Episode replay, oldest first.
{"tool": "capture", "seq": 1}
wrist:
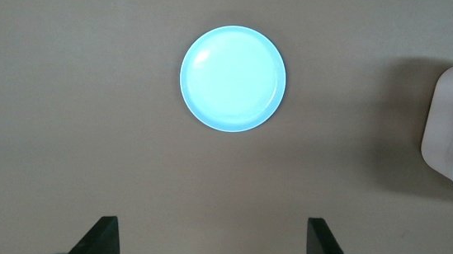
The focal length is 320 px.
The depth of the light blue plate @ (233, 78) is 0.58 m.
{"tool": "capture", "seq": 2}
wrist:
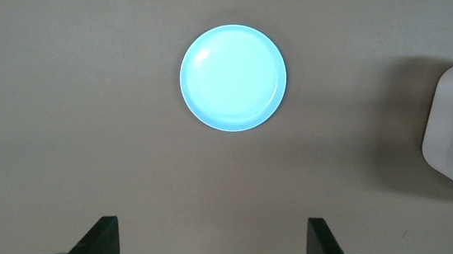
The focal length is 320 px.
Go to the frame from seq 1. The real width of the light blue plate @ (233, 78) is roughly 0.19 m.
